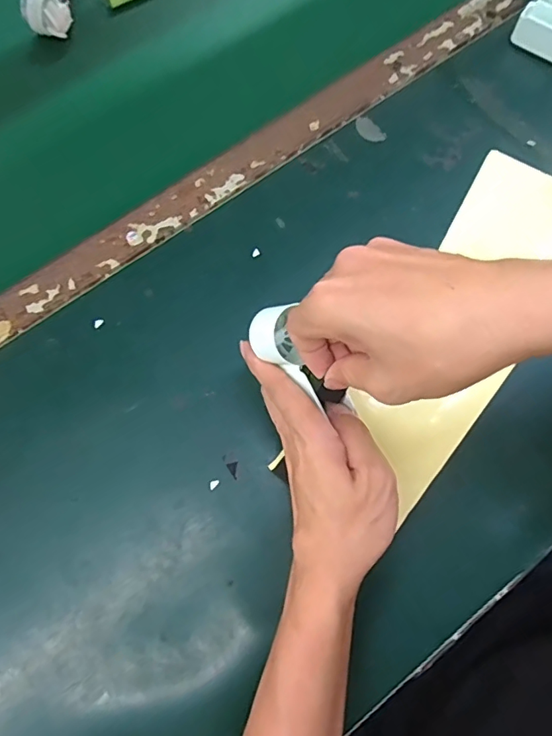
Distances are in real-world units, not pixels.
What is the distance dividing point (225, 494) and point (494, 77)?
1.589 ft

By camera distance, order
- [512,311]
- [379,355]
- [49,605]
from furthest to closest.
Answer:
[49,605], [379,355], [512,311]

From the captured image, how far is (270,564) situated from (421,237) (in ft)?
0.997

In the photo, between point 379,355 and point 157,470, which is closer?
point 379,355

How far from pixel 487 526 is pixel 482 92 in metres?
0.418

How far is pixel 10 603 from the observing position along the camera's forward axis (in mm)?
382

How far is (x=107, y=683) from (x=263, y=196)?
41.5cm

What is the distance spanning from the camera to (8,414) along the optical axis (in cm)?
41.2

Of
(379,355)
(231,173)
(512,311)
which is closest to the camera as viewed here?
(512,311)

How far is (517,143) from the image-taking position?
18.84 inches

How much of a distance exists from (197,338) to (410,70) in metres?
0.346

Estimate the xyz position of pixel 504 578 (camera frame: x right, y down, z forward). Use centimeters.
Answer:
(17.7, 16.3, 38.1)

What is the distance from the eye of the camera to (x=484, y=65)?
19.99 inches

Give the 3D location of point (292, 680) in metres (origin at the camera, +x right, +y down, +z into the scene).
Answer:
(0.009, 0.181, 0.289)

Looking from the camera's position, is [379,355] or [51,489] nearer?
[379,355]

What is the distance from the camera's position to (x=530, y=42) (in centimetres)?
50.0

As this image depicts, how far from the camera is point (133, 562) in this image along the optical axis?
0.379m

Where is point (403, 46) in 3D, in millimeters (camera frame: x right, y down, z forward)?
(130, -328, 511)

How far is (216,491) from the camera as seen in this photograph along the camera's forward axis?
39.8 cm

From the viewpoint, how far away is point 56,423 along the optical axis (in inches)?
16.02

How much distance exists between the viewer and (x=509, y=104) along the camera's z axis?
0.496 m

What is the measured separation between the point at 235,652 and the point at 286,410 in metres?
0.188

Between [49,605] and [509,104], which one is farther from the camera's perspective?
[509,104]
